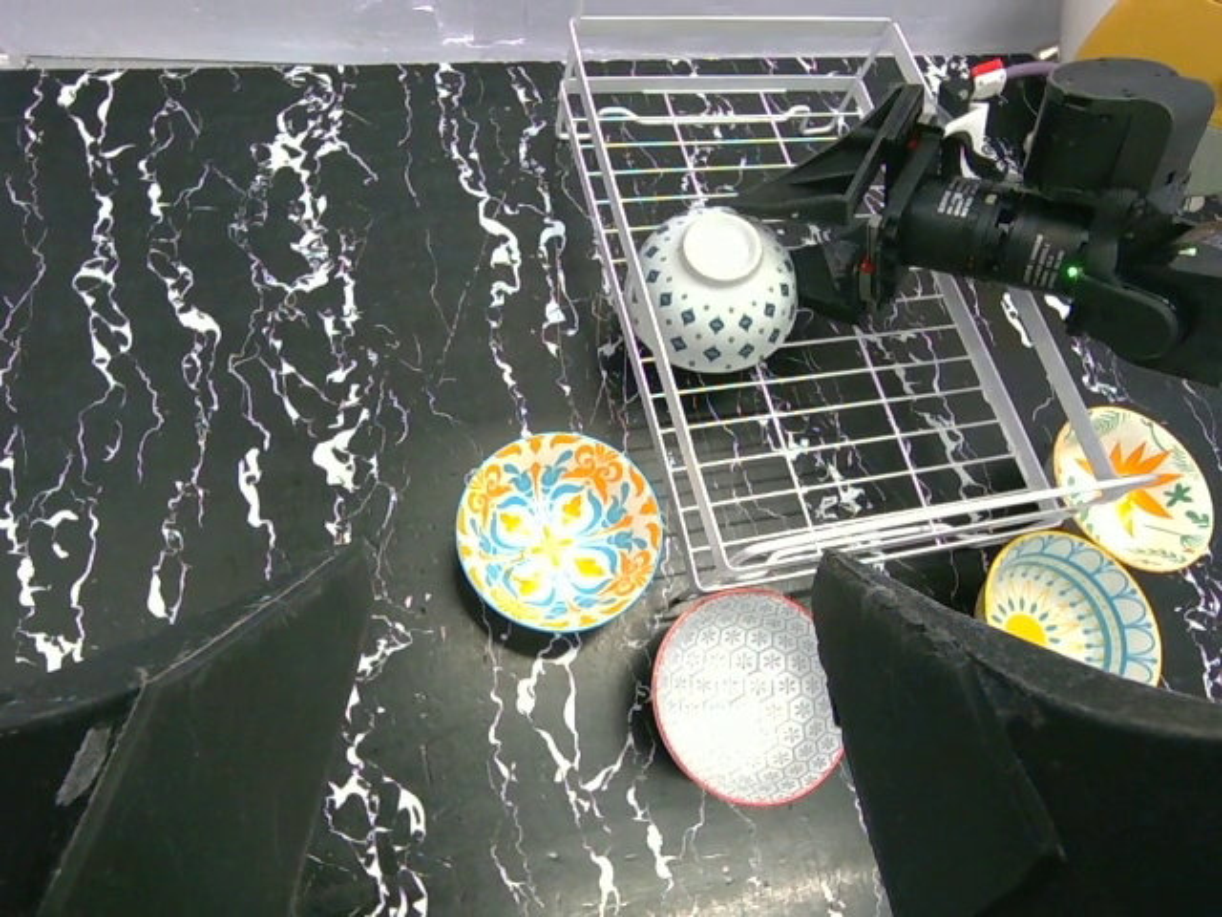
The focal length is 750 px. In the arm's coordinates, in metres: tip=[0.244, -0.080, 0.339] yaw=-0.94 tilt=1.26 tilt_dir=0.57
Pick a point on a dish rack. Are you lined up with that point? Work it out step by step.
Dish rack: pixel (837, 444)
Spot straight below the gripper: (494, 697)
Gap right in the image ≈ 0.238 m
Gap up in the image ≈ 0.183 m
Image right, in the arm's axes = (cos(yaw), sin(yaw)) = (cos(-0.94), sin(-0.94)) = (0.590, -0.808)
Image up, in the arm's axes = (-sin(yaw), cos(yaw)) = (0.808, 0.590)
Move = gap right × image right + gap up × image up = 0.238 × (0.590, -0.808) + 0.183 × (0.808, 0.590) = (0.288, -0.084) m
Target = tip + move = (0.244, -0.080) + (0.288, -0.084) = (0.532, -0.164) m
Length of the move = √(0.288² + (-0.084)²) = 0.300 m
Lined up (within 0.02 m)? 0.300 ≥ 0.02, so no
